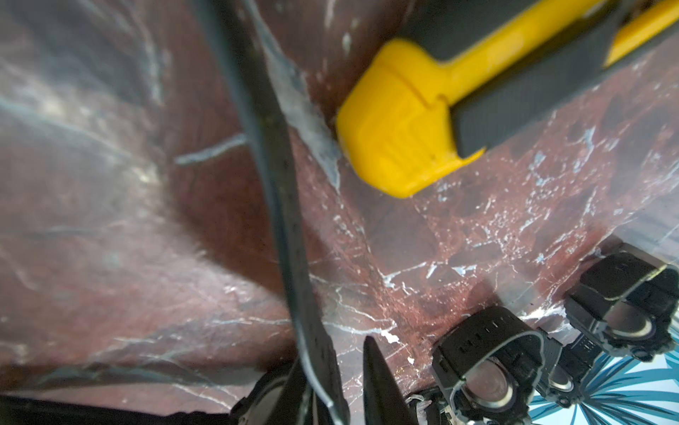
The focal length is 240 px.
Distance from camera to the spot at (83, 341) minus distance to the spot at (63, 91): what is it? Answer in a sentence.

Depth-wise, the spot at (83, 341) exceeds the spot at (63, 91) by 31 millimetres.

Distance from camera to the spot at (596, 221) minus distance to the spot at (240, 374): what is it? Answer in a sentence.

Depth-wise, the spot at (596, 221) exceeds the spot at (240, 374) by 25 millimetres.

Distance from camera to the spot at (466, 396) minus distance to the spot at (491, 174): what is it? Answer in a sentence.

Depth-wise, the spot at (466, 396) exceeds the spot at (491, 174) by 84 millimetres.

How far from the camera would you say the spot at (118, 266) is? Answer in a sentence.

The photo places the spot at (118, 266) at a depth of 61 millimetres.

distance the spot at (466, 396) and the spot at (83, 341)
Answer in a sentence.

The direct distance between the spot at (466, 396) and the spot at (83, 341) works out to 214 millimetres.

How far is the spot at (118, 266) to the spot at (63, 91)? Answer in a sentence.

The actual distance between the spot at (118, 266) and the spot at (63, 91) is close to 40 millimetres.

